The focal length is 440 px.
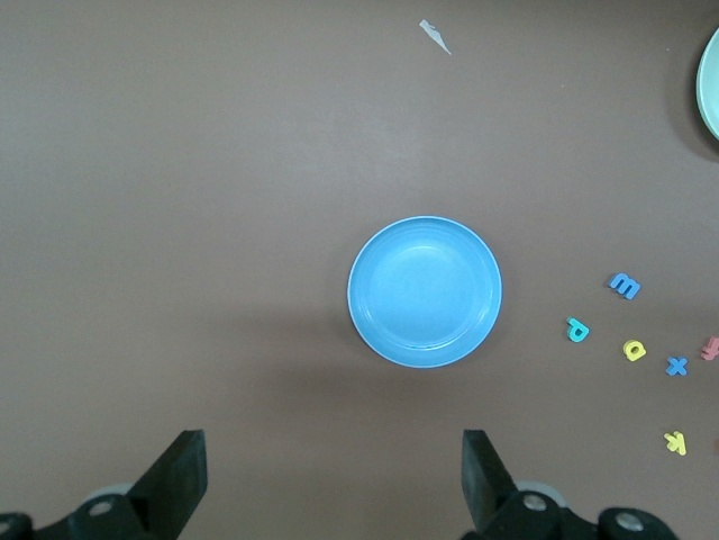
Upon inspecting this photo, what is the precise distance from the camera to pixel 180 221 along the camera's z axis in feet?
1.87

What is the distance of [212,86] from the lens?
1.803 ft

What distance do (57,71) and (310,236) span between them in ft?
1.24

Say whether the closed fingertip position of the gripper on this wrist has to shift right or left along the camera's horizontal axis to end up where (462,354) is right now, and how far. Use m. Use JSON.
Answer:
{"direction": "right", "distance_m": 0.140}

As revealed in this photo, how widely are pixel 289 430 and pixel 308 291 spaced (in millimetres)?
197

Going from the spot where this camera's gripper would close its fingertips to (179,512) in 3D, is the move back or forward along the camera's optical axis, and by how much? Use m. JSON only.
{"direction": "back", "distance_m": 0.035}

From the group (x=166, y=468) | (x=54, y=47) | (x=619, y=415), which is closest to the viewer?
(x=166, y=468)

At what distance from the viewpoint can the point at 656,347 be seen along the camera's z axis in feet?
1.96

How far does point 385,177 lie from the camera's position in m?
0.57

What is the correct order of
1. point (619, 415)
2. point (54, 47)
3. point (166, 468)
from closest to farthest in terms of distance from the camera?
point (166, 468) < point (54, 47) < point (619, 415)

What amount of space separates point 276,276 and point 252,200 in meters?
0.10

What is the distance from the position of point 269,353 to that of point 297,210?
0.20m

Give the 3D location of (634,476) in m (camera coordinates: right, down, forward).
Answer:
(0.390, 0.289, 0.620)

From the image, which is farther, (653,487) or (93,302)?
(653,487)

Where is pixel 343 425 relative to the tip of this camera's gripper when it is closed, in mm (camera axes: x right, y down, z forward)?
(-17, 147, 440)

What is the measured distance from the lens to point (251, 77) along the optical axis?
21.60 inches

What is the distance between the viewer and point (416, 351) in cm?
57.8

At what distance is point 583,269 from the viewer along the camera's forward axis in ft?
1.92

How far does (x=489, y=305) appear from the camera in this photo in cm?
56.7

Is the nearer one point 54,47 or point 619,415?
point 54,47

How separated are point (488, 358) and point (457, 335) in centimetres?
5.9

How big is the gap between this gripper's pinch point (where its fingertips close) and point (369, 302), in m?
0.41

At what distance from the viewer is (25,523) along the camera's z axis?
98mm

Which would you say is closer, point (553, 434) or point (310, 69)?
point (310, 69)

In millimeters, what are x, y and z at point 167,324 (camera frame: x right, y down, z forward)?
(-263, 67, 586)

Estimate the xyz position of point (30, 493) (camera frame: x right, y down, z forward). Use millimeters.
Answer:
(-468, 308, 611)

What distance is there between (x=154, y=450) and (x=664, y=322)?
730mm
